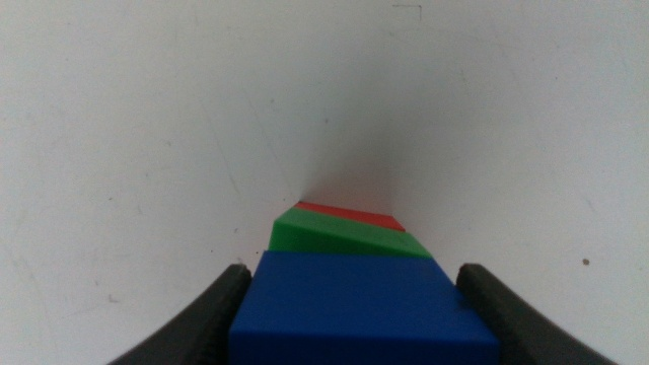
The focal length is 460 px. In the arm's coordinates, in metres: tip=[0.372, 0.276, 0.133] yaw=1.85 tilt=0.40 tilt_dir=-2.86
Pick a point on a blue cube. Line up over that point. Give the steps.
Blue cube: at (362, 310)
Going straight down, the gripper lands at: (346, 308)
Offset right in the picture ≈ 0.003 m
Offset up in the picture ≈ 0.003 m
Picture right, in the arm's axes = (cos(yaw), sin(yaw)) = (cos(1.85), sin(1.85)) = (-0.276, 0.961)
Picture up, in the arm's axes = (-sin(yaw), cos(yaw)) = (-0.961, -0.276)
Move = offset right × picture right + offset up × picture up = 0.003 × (-0.276, 0.961) + 0.003 × (-0.961, -0.276) = (-0.004, 0.002) m
Goal = tip + move = (0.372, 0.276) + (-0.004, 0.002) = (0.368, 0.278) m
Length of the move = √((-0.004)² + 0.002²) = 0.004 m
Lined up to begin with (within 0.02 m)? 0.004 < 0.02, so yes
